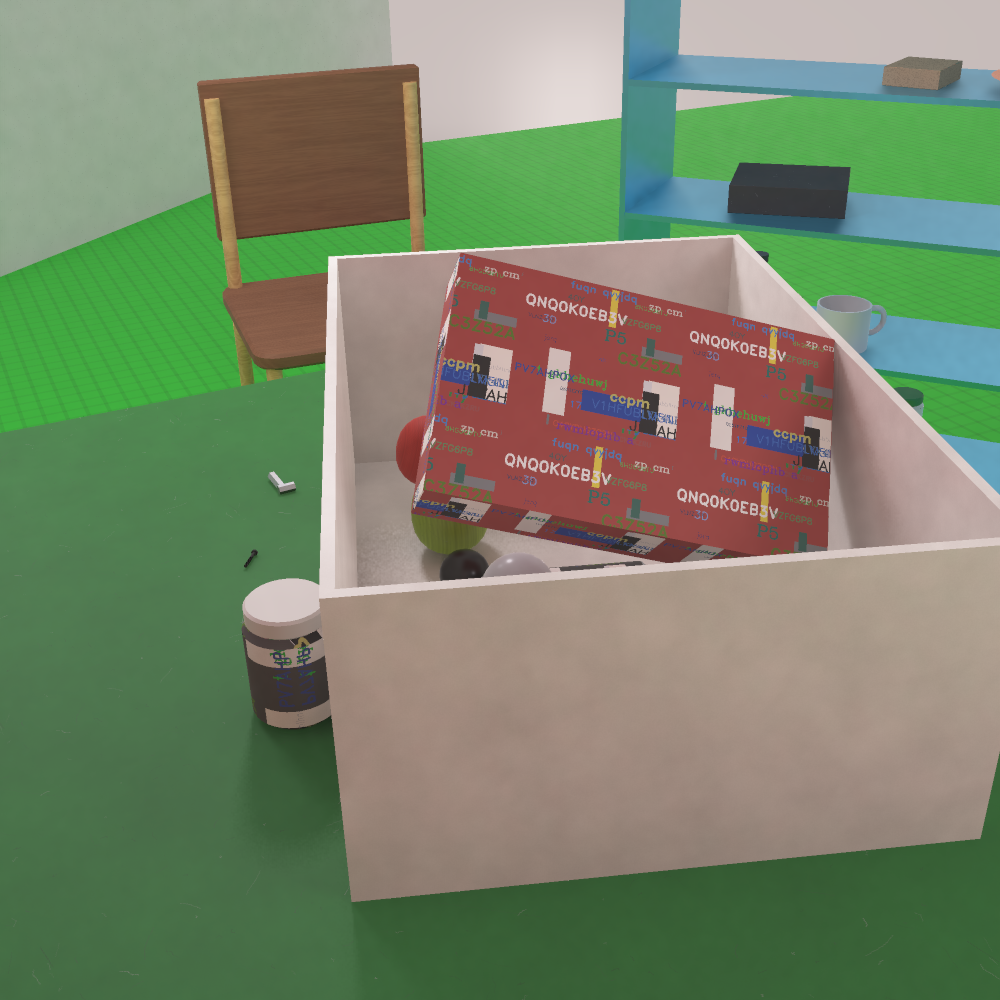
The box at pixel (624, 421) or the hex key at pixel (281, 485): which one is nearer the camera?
box
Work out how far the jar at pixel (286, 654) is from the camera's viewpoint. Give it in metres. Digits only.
0.856
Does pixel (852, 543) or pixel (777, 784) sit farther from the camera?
pixel (852, 543)
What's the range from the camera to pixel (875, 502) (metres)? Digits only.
0.894
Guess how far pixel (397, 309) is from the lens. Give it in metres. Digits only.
1.193
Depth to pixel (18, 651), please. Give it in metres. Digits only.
0.989
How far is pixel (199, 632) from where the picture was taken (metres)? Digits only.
1.007
